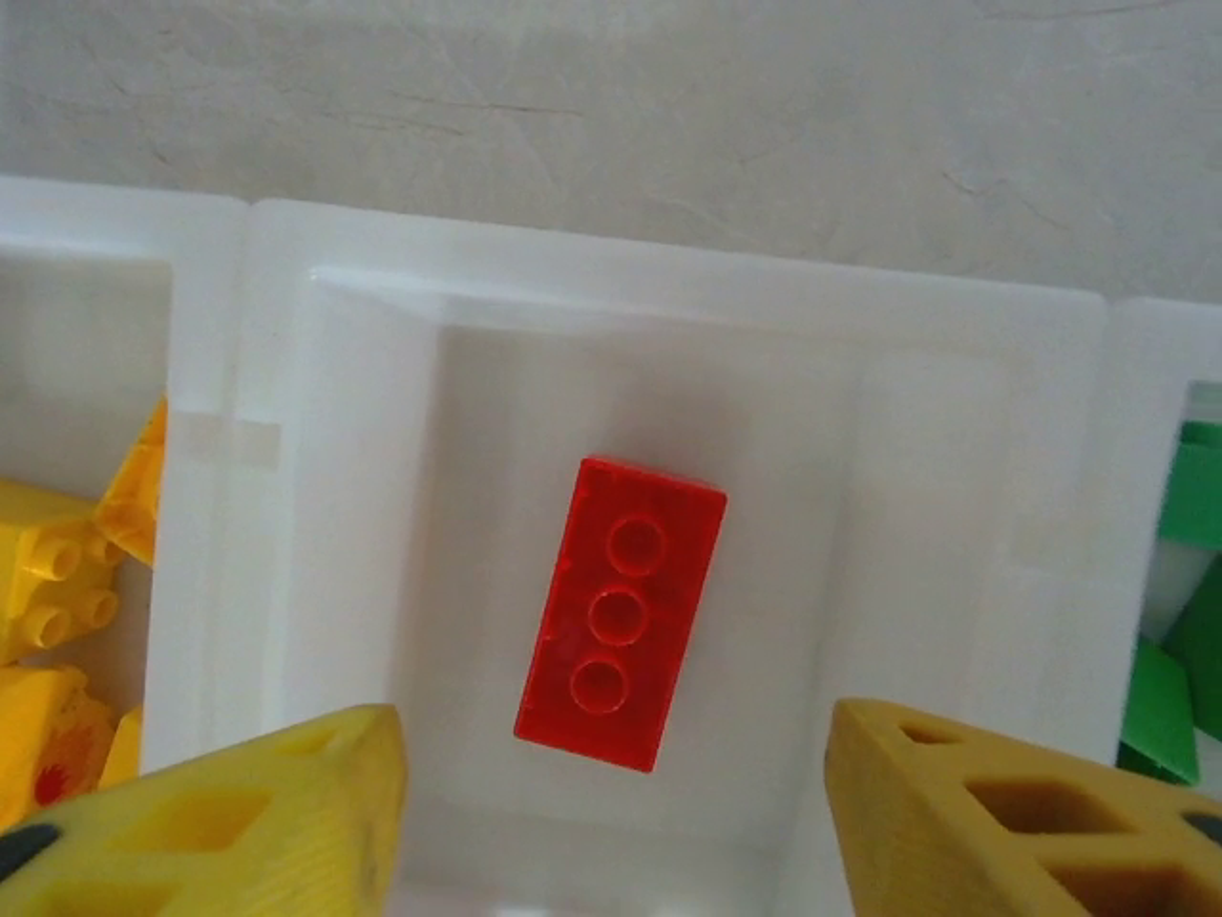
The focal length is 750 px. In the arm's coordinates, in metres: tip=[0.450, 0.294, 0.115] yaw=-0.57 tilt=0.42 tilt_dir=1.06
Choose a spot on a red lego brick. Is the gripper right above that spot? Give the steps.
Red lego brick: at (642, 526)
Where the gripper would land: (621, 612)
Offset right in the picture: about 0.004 m
Offset up in the picture: about 0.019 m
Picture right, in the arm's axes = (cos(yaw), sin(yaw)) = (cos(-0.57), sin(-0.57)) = (0.842, -0.540)
Picture up, in the arm's axes = (-sin(yaw), cos(yaw)) = (0.540, 0.842)
Move = offset right * picture right + offset up * picture up = 0.004 * (0.842, -0.540) + 0.019 * (0.540, 0.842) = (0.014, 0.014) m
Target = tip + move = (0.450, 0.294) + (0.014, 0.014) = (0.464, 0.308) m
Length of the move = sqrt(0.014^2 + 0.014^2) = 0.01980 m
Lined up (within 0.02 m)? 0.01980 < 0.02, so yes
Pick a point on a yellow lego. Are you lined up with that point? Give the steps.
Yellow lego: at (58, 562)
Where the gripper would land: (621, 612)
Offset right in the picture: about -0.126 m
Offset up in the picture: about 0.012 m
Picture right, in the arm's axes = (cos(yaw), sin(yaw)) = (cos(-0.57), sin(-0.57)) = (0.842, -0.540)
Picture up, in the arm's axes = (-sin(yaw), cos(yaw)) = (0.540, 0.842)
Move = offset right * picture right + offset up * picture up = -0.126 * (0.842, -0.540) + 0.012 * (0.540, 0.842) = (-0.100, 0.078) m
Target = tip + move = (0.450, 0.294) + (-0.100, 0.078) = (0.350, 0.372) m
Length of the move = sqrt((-0.100)^2 + 0.078^2) = 0.127 m
Lined up (within 0.02 m)? 0.127 >= 0.02, so no
